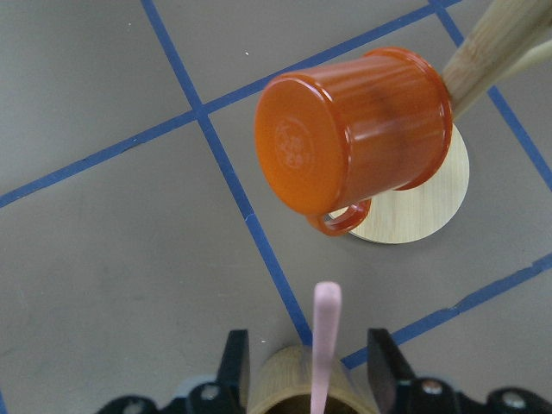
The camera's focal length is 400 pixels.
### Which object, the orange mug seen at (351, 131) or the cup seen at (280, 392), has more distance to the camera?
The cup.

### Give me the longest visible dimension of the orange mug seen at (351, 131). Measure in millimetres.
About 93 millimetres.

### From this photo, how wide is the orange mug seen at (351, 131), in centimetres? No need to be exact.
About 6 centimetres.

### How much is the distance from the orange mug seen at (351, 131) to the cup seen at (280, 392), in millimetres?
About 124 millimetres.

